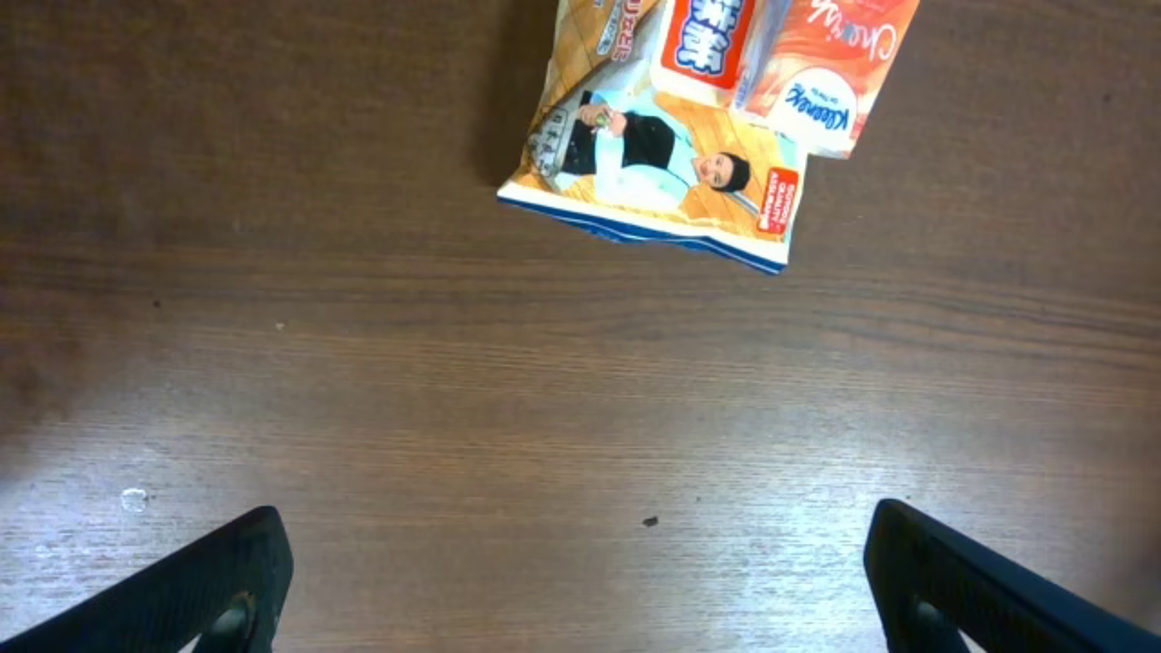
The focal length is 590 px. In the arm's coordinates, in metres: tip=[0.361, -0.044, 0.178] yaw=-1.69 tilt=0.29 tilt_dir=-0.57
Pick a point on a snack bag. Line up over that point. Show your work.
Snack bag: pixel (650, 165)
Going straight down, the gripper lands at: (529, 322)
Error right in the image ≈ 0.045 m
Error up in the image ≈ 0.070 m
Image right, in the arm's axes = (cos(yaw), sin(yaw)) = (cos(-1.69), sin(-1.69)) = (-0.119, -0.993)
Image up, in the arm's axes = (-sin(yaw), cos(yaw)) = (0.993, -0.119)
Move = error right × image right + error up × image up = 0.045 × (-0.119, -0.993) + 0.070 × (0.993, -0.119) = (0.064, -0.053) m
Goal = tip + move = (0.361, -0.044) + (0.064, -0.053) = (0.425, -0.097) m
Length of the move = √(0.064² + (-0.053)²) = 0.083 m
Lined up before moving (within 0.02 m)? 0.083 ≥ 0.02, so no
